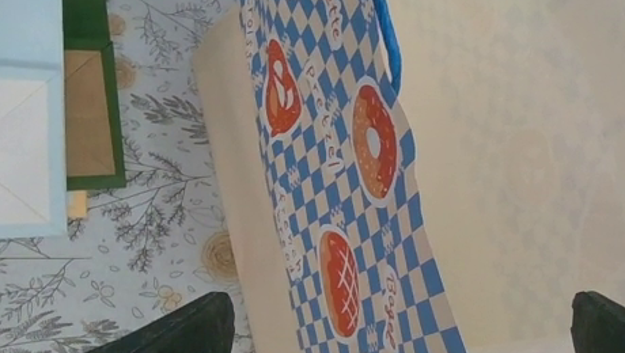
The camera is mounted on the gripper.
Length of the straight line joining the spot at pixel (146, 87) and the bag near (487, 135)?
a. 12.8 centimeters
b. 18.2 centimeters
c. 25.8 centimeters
c

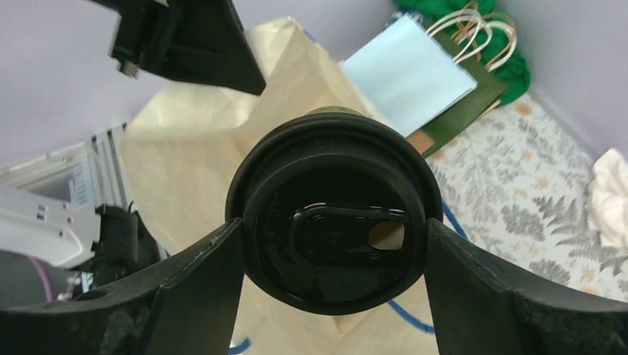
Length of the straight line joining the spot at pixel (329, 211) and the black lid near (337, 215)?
0.5 centimeters

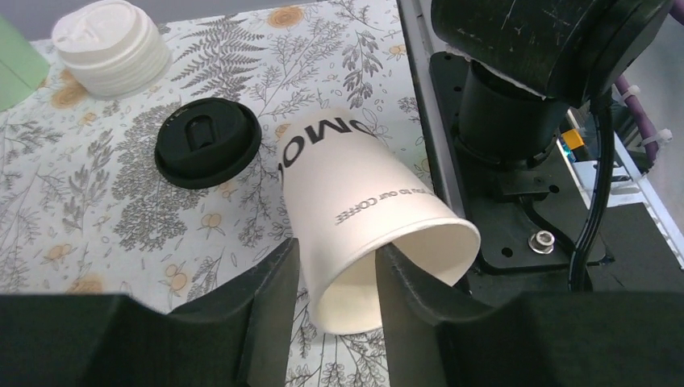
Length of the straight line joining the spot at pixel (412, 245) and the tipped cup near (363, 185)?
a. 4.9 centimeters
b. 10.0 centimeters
a

